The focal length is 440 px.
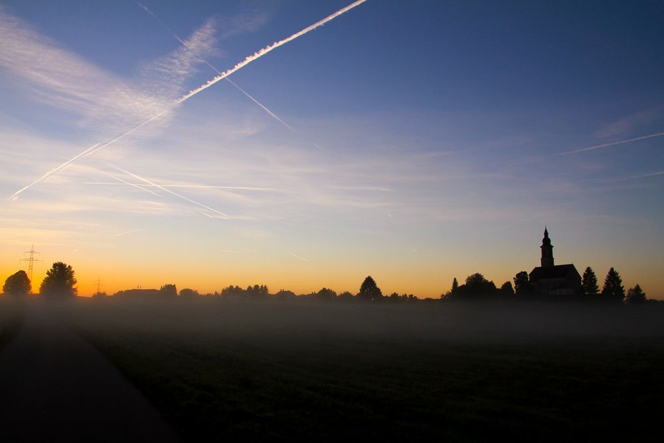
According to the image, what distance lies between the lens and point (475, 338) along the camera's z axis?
5194 cm

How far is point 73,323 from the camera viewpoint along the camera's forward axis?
5762 centimetres

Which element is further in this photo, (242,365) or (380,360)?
(380,360)

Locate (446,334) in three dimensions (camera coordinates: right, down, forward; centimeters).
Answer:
(1538, 1516, 5897)

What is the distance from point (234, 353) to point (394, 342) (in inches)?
753

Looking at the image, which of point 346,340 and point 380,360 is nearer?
point 380,360

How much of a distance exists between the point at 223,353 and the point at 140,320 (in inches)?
2055

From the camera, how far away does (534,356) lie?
101 ft

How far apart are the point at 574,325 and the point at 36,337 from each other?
81.3m

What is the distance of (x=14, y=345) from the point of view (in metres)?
29.3

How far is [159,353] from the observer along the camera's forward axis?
26844 mm

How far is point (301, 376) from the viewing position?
784 inches

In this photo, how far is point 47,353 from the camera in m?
25.2

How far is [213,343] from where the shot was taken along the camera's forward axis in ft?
120

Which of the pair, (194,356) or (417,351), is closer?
(194,356)

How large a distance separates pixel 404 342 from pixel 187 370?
27.3 meters

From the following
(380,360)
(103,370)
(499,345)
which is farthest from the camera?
(499,345)

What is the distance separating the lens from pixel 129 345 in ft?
102

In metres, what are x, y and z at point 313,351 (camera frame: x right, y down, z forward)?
(-1.40, 9.57, 32.47)

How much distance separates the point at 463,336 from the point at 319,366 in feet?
120

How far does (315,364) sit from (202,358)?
653 cm

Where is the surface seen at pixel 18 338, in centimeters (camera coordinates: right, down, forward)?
(-2441, 911, 3425)

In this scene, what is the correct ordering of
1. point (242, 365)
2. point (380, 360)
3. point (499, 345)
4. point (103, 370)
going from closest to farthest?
point (103, 370) → point (242, 365) → point (380, 360) → point (499, 345)
